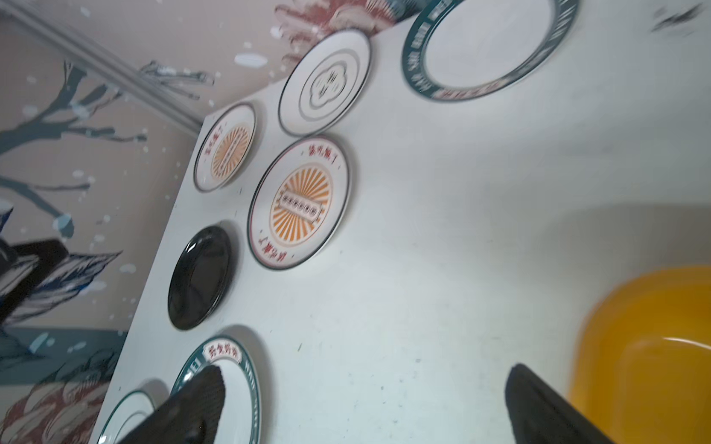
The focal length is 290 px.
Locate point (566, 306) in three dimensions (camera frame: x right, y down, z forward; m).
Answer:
(0.150, 0.056, 0.200)

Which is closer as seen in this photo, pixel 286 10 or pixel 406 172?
pixel 406 172

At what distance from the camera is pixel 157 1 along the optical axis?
465 mm

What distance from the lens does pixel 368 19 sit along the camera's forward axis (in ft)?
1.401

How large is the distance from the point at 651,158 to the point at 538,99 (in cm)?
9.8

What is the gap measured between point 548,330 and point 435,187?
148 millimetres

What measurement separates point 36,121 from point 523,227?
0.776 m

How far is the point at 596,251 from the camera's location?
0.200m

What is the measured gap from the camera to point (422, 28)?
0.355 m

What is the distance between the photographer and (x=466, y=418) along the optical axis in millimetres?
214

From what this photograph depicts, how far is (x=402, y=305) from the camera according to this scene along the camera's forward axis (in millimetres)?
269

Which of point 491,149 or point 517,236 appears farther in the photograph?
point 491,149

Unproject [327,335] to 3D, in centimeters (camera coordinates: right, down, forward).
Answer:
(-2.8, 11.1, 30.6)

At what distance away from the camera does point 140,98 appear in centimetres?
64.1

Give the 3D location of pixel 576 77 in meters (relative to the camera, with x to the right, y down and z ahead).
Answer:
(0.196, -0.120, 0.244)

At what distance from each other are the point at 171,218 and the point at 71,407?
352mm

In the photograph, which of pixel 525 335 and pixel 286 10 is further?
pixel 286 10

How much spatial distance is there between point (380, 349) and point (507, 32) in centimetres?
33.0

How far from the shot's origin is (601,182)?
21.0cm

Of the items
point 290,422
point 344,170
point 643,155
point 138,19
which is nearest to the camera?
point 643,155

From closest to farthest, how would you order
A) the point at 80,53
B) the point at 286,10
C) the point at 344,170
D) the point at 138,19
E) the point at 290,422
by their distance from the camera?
the point at 290,422, the point at 344,170, the point at 286,10, the point at 138,19, the point at 80,53

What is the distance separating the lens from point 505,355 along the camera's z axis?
0.695ft

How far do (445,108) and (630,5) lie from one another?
17.0cm
